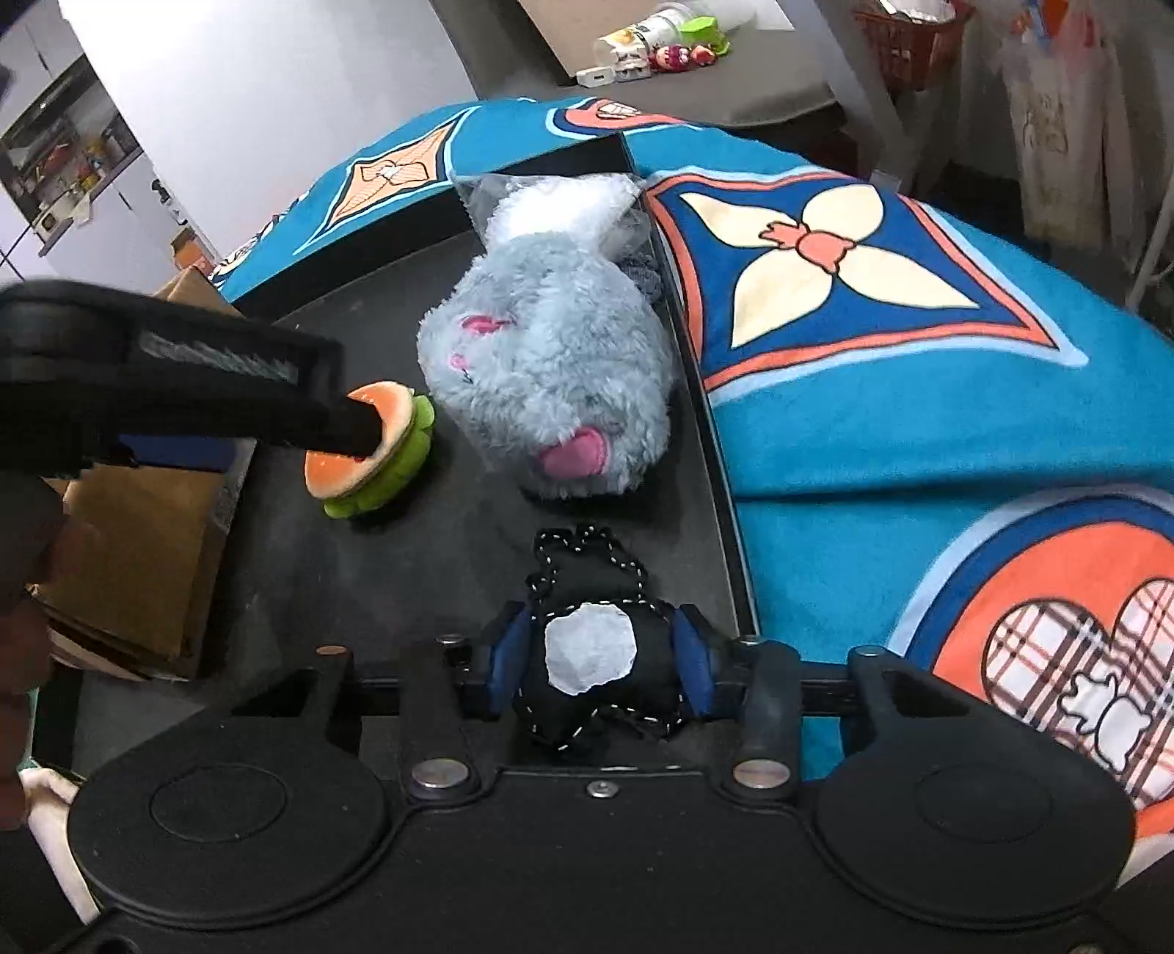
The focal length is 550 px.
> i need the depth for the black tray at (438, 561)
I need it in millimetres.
193 millimetres
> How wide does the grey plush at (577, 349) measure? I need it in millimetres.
71 millimetres
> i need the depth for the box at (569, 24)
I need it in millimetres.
539 millimetres
